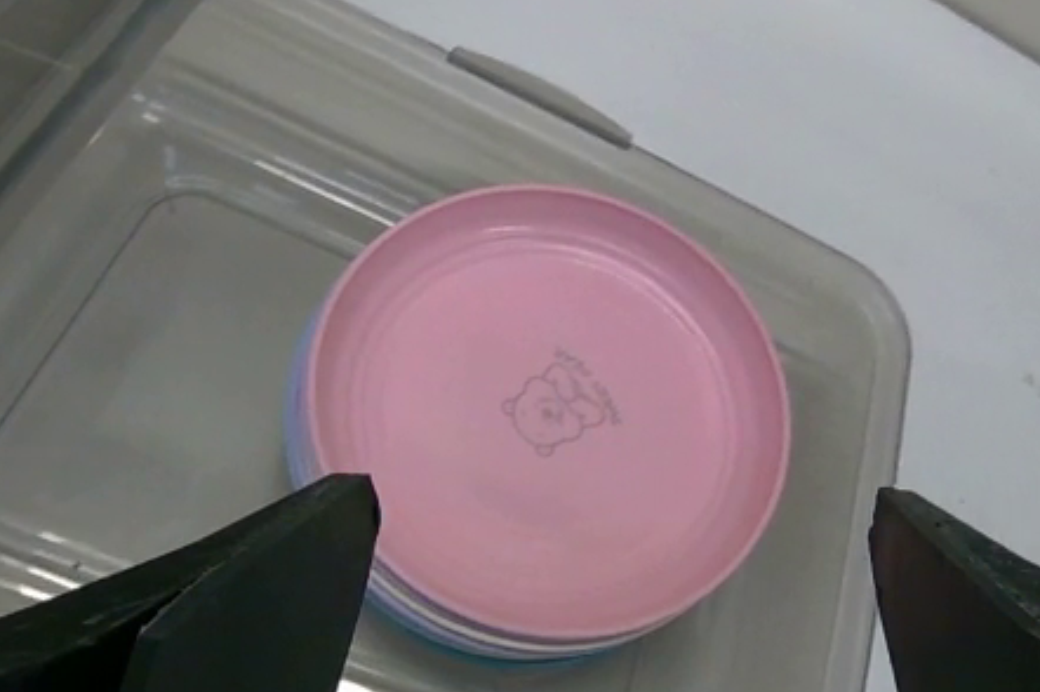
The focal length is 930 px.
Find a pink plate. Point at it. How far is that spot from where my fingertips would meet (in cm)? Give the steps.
Where the fingertips would meet: pixel (616, 503), depth ≈ 14.9 cm
Pink plate: pixel (551, 403), depth ≈ 39.5 cm
Ahead = object depth − fingertip depth = 39.5 − 14.9 = 24.6 cm
Right of the fingertips ≈ -3.8 cm
Down from the fingertips ≈ -1.5 cm
Total distance = √(ahead² + right² + down²) = √(24.6² + (-3.8)² + (-1.5)²) = 24.9 cm
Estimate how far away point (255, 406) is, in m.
0.407
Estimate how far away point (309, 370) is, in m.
0.344
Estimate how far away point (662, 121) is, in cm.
56.4
